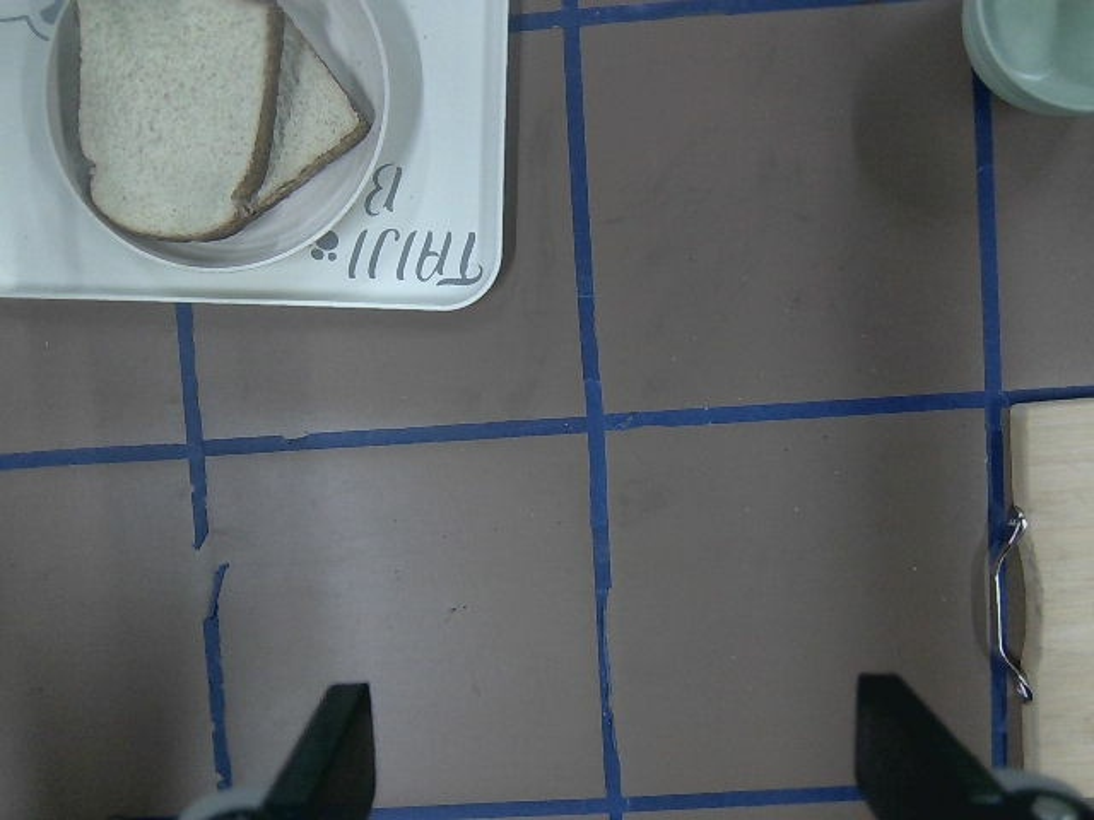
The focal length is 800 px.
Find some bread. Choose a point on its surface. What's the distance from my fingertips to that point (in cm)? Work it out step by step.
Where the fingertips would meet: pixel (608, 696), depth ~ 16.0 cm
Bread: pixel (176, 72), depth ~ 42.8 cm
Ahead = object depth - fingertip depth = 42.8 - 16.0 = 26.8 cm
Right of the fingertips ~ -21.3 cm
Down from the fingertips ~ -24.0 cm
Straight-line distance = sqrt(ahead**2 + right**2 + down**2) = sqrt(26.8**2 + (-21.3)**2 + (-24.0)**2) = 41.8 cm
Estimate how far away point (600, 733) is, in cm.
48.7
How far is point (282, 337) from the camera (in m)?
0.477
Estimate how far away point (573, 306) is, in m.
0.471
